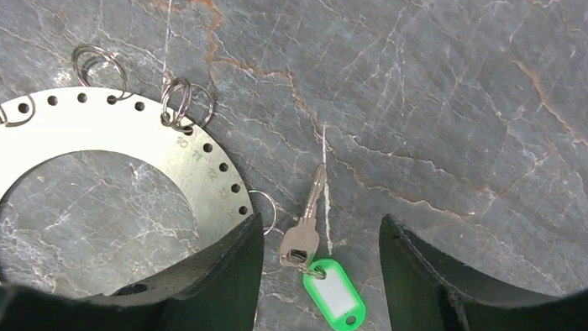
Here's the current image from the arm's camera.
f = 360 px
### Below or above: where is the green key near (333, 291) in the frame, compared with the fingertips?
Below.

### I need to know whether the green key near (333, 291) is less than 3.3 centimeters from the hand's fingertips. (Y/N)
N.

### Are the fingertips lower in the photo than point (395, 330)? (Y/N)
N.

